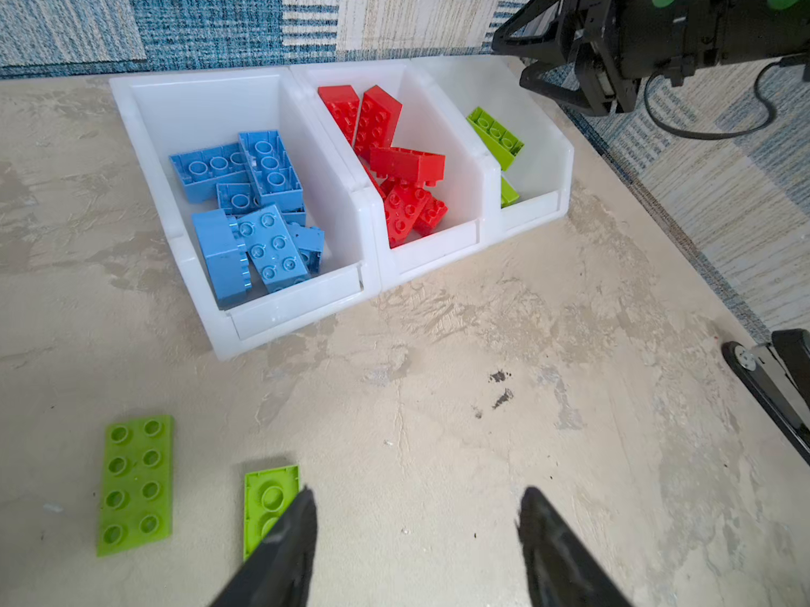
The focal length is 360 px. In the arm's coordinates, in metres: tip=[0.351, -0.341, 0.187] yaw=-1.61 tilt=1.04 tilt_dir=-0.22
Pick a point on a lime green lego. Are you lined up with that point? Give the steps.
Lime green lego: at (138, 440)
Spot straight below the gripper: (336, 523)
Gap right in the picture ≈ -0.121 m
Gap up in the picture ≈ 0.039 m
Picture right, in the arm's axes = (cos(yaw), sin(yaw)) = (cos(-1.61), sin(-1.61)) = (-0.039, -0.999)
Picture up, in the arm's axes = (-sin(yaw), cos(yaw)) = (0.999, -0.039)
Move = gap right * picture right + gap up * picture up = -0.121 * (-0.039, -0.999) + 0.039 * (0.999, -0.039) = (0.044, 0.119) m
Goal = tip + move = (0.351, -0.341) + (0.044, 0.119) = (0.395, -0.222) m
Distance to move = sqrt(0.044^2 + 0.119^2) = 0.127 m
Lined up (within 0.02 m)? 0.127 >= 0.02, so no
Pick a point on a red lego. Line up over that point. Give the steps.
Red lego: at (379, 112)
Spot straight below the gripper: (336, 523)
Gap right in the picture ≈ -0.003 m
Gap up in the picture ≈ 0.297 m
Picture right, in the arm's axes = (cos(yaw), sin(yaw)) = (cos(-1.61), sin(-1.61)) = (-0.039, -0.999)
Picture up, in the arm's axes = (-sin(yaw), cos(yaw)) = (0.999, -0.039)
Move = gap right * picture right + gap up * picture up = -0.003 * (-0.039, -0.999) + 0.297 * (0.999, -0.039) = (0.297, -0.009) m
Goal = tip + move = (0.351, -0.341) + (0.297, -0.009) = (0.648, -0.350) m
Distance to move = sqrt(0.297^2 + (-0.009)^2) = 0.297 m
Lined up before the move (within 0.02 m)? 0.297 >= 0.02, so no
